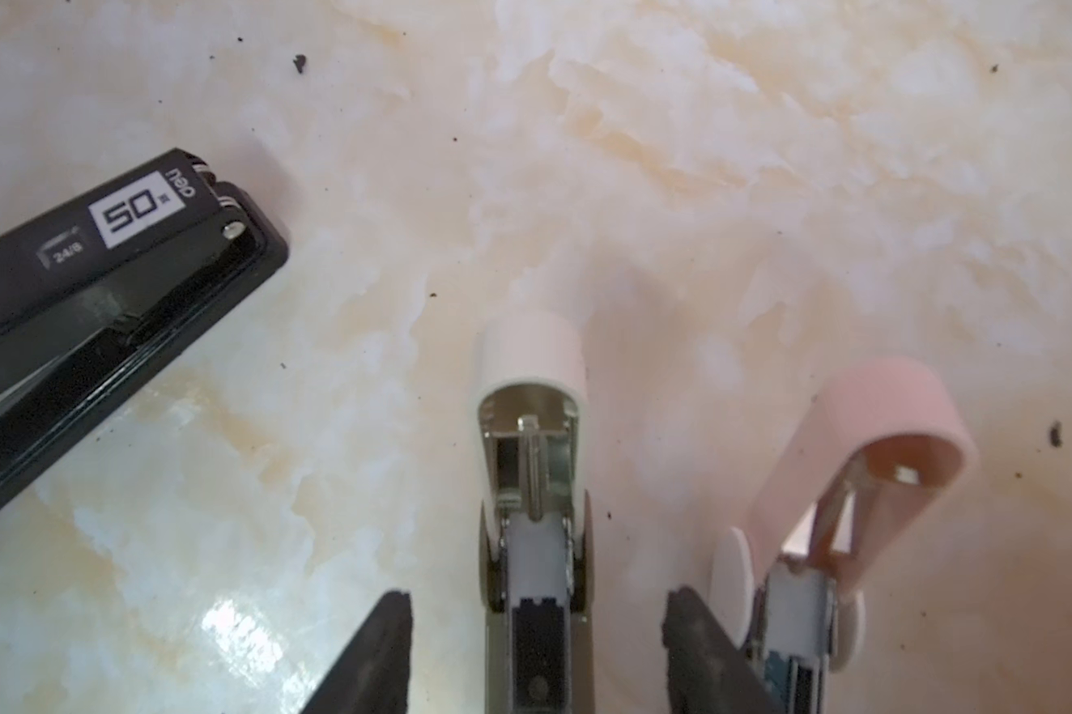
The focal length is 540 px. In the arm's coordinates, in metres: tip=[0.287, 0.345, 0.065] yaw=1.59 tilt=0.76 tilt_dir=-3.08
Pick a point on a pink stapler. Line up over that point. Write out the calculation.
Pink stapler: at (855, 480)
Going straight down, the gripper lands at: (534, 586)
Offset right in the image ≈ 0.058 m
Offset up in the image ≈ 0.021 m
Image right, in the arm's axes = (cos(yaw), sin(yaw)) = (cos(1.59), sin(1.59)) = (-0.019, 1.000)
Image up, in the arm's axes = (-sin(yaw), cos(yaw)) = (-1.000, -0.019)
Move = offset right × image right + offset up × image up = 0.058 × (-0.019, 1.000) + 0.021 × (-1.000, -0.019) = (-0.022, 0.058) m
Target = tip + move = (0.287, 0.345) + (-0.022, 0.058) = (0.265, 0.403) m
Distance to move = √((-0.022)² + 0.058²) = 0.062 m
Lined up before the move (within 0.02 m)? 0.062 ≥ 0.02, so no
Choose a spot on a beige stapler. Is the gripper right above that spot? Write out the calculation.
Beige stapler: at (535, 496)
Going straight down, the gripper lands at: (534, 586)
Offset right in the image ≈ 0.000 m
Offset up in the image ≈ 0.018 m
Image right, in the arm's axes = (cos(yaw), sin(yaw)) = (cos(1.59), sin(1.59)) = (-0.019, 1.000)
Image up, in the arm's axes = (-sin(yaw), cos(yaw)) = (-1.000, -0.019)
Move = offset right × image right + offset up × image up = 0.000 × (-0.019, 1.000) + 0.018 × (-1.000, -0.019) = (-0.018, 0.000) m
Target = tip + move = (0.287, 0.345) + (-0.018, 0.000) = (0.269, 0.345) m
Distance to move = √((-0.018)² + 0.000²) = 0.018 m
Lined up (within 0.02 m)? 0.018 < 0.02, so yes
